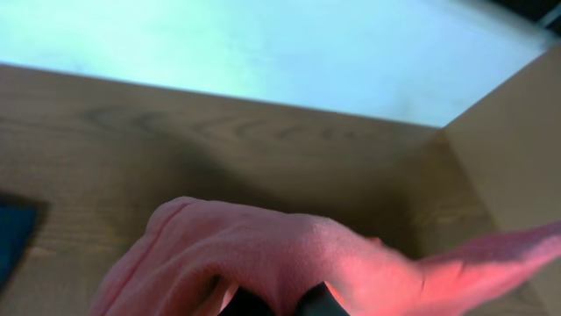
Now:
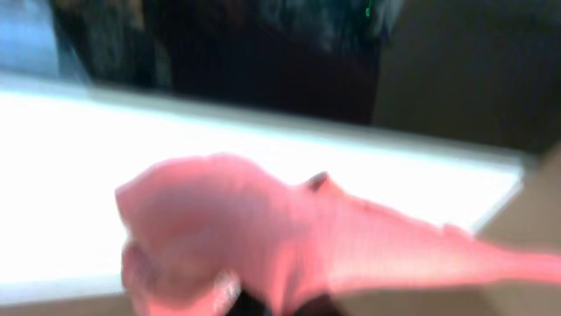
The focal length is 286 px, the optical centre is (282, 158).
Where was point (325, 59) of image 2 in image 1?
out of view
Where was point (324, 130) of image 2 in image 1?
out of view
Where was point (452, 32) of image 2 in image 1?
out of view
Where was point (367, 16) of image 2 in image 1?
out of view
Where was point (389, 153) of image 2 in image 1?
out of view
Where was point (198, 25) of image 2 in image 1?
out of view
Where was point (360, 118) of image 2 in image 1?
out of view
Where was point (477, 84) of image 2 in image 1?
out of view
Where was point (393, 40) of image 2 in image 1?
out of view
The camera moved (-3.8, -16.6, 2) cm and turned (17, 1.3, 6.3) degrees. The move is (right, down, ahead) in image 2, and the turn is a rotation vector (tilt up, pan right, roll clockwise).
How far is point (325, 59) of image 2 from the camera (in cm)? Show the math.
Same point in image 1: out of view, so can't triangulate
Depth ≈ 51.8 cm
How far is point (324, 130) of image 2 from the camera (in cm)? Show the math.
Same point in image 1: out of view, so can't triangulate
Depth ≈ 53.0 cm
